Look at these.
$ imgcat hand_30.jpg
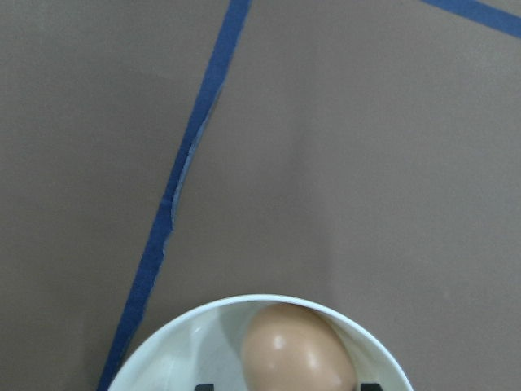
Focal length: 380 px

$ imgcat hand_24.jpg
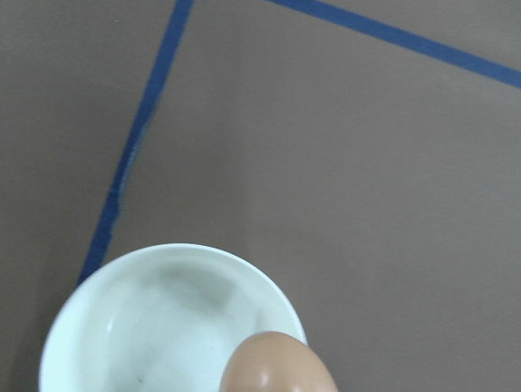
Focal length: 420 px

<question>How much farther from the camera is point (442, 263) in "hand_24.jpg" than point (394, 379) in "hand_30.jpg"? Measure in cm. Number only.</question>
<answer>10.6</answer>
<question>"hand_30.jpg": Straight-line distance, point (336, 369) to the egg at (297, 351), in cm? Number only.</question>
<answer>1.7</answer>
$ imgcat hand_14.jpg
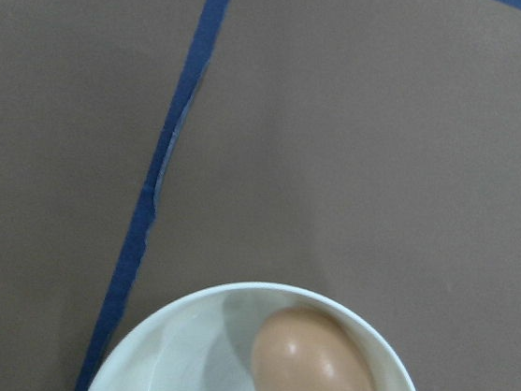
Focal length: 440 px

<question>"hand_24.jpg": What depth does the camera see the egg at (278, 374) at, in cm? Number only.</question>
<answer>15.0</answer>
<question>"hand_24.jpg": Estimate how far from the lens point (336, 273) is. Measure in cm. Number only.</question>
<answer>24.4</answer>
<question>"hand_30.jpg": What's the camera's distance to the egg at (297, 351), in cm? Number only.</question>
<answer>14.6</answer>
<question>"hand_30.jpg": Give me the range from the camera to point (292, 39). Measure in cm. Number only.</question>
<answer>18.3</answer>
